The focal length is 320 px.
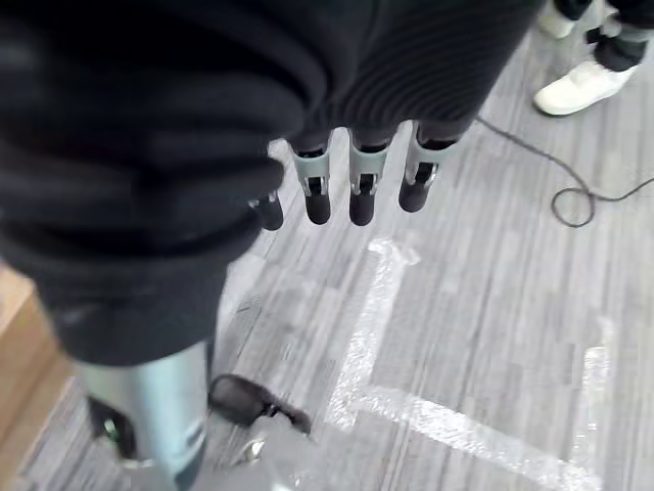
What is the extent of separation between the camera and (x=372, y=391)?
60.7 cm

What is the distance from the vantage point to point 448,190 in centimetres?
73.5

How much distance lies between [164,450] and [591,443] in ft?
2.82

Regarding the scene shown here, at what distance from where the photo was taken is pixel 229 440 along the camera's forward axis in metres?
0.52

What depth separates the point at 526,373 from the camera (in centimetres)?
64.8

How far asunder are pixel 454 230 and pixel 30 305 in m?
0.75

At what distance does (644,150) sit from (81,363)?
1241 millimetres

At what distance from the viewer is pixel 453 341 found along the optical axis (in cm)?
64.8

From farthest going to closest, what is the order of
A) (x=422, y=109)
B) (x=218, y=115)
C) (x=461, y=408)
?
(x=461, y=408), (x=422, y=109), (x=218, y=115)

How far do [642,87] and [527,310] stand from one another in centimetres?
78.9

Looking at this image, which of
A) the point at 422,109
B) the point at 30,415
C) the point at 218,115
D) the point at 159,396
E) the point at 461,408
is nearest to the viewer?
the point at 218,115

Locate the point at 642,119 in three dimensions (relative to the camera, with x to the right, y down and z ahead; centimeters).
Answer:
(90.2, -38.8, 85.3)

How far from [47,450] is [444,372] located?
27.58 inches

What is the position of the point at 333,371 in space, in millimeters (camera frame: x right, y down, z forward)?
(41, 210, 608)

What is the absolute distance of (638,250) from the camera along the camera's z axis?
0.75 meters

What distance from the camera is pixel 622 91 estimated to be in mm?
868

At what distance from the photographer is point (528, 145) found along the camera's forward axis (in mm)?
791

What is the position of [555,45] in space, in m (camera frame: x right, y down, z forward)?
(0.676, -0.599, 0.878)

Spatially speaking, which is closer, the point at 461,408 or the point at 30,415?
the point at 30,415

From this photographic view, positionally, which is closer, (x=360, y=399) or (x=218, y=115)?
(x=218, y=115)

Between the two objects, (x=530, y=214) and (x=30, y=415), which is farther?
(x=530, y=214)

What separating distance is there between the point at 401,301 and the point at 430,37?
2.055 feet

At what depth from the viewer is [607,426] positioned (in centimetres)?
63.8
